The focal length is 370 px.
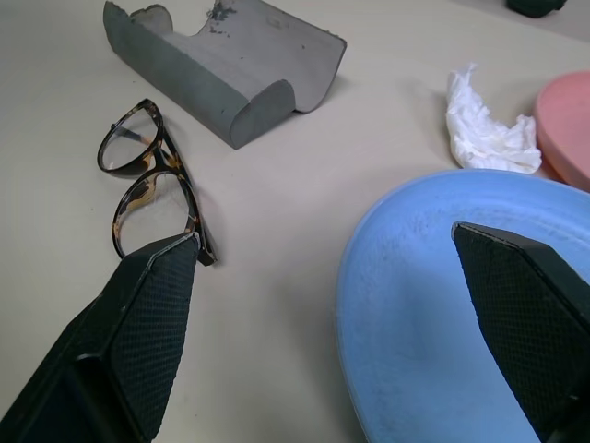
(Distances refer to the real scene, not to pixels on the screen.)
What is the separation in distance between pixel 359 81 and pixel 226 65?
0.114 m

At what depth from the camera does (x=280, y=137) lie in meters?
0.253

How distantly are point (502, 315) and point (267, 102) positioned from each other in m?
0.196

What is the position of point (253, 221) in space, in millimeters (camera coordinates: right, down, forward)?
(-22, 1, 203)

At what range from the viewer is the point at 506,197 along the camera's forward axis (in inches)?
8.32

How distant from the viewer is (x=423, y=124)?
28.3 cm

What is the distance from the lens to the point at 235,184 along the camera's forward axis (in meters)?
0.220

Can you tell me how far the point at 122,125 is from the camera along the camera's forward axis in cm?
24.2

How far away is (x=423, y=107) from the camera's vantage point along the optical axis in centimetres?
29.8

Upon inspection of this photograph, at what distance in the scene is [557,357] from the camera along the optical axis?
0.064 m

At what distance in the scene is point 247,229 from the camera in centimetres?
19.9

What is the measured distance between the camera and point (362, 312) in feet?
0.515

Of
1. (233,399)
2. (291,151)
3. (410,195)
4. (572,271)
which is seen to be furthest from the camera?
(291,151)

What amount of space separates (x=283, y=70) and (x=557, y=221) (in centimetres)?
22.6

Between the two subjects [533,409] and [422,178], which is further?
[422,178]

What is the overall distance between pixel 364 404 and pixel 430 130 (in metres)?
0.215

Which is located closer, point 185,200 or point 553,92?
point 185,200

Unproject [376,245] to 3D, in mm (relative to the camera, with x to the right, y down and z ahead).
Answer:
(40, 12, 175)

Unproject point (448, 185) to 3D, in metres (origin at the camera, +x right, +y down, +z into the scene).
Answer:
(0.086, -0.019, 0.204)

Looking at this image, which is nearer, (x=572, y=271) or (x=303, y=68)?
(x=572, y=271)

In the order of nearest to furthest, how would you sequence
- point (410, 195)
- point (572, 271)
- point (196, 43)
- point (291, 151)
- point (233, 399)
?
point (572, 271)
point (233, 399)
point (410, 195)
point (291, 151)
point (196, 43)

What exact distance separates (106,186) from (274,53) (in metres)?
0.183

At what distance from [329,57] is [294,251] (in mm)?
160
